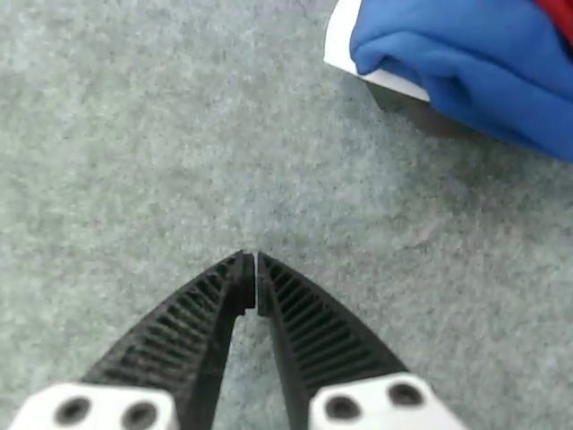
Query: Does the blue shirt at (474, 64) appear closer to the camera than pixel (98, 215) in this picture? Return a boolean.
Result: true
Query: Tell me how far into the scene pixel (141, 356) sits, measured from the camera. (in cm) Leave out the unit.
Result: 8.8
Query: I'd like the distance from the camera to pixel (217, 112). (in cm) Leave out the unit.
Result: 13.8
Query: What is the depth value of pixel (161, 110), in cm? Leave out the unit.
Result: 13.6
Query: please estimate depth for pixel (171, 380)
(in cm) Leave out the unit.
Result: 8.3
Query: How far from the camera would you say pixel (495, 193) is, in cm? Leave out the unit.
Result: 14.8
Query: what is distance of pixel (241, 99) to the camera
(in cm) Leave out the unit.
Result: 14.0
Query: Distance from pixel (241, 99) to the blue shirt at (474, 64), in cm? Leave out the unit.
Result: 7.6
